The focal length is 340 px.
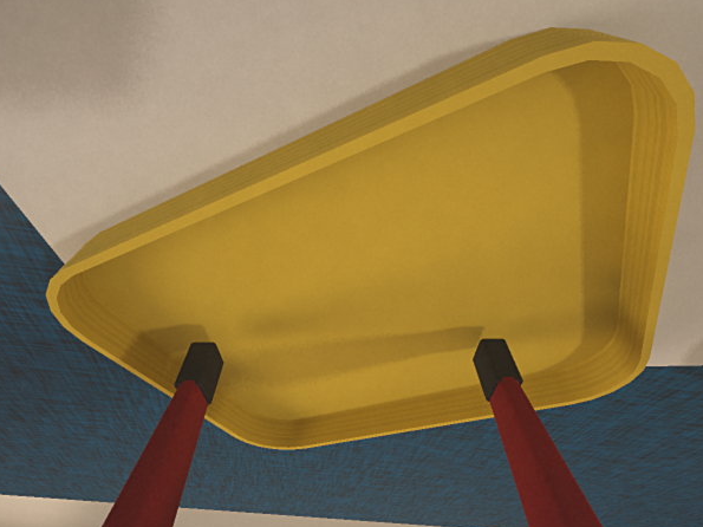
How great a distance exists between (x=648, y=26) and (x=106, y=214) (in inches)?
5.43

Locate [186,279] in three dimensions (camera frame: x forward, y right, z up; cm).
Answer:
(11.1, -5.5, -0.5)

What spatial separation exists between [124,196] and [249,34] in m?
0.06

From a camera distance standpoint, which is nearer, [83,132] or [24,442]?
[83,132]

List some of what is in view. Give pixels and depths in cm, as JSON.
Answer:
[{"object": "tray", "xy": [414, 249], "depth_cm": 10.2}]

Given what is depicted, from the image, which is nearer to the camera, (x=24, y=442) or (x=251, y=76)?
(x=251, y=76)

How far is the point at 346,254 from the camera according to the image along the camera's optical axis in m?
0.10

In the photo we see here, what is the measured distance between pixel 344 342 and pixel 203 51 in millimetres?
102

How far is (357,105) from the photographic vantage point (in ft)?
0.26

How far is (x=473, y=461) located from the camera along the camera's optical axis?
22.3cm

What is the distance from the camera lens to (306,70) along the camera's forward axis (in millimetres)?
73

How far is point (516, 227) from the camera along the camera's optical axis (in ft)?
0.32

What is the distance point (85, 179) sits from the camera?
0.297ft

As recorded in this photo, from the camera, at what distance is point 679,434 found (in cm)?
19.2

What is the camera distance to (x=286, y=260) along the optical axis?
0.10 meters

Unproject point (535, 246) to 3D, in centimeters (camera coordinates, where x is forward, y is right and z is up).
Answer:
(10.1, 5.4, 0.5)

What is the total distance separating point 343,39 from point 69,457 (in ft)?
1.01

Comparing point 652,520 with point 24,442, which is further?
point 652,520
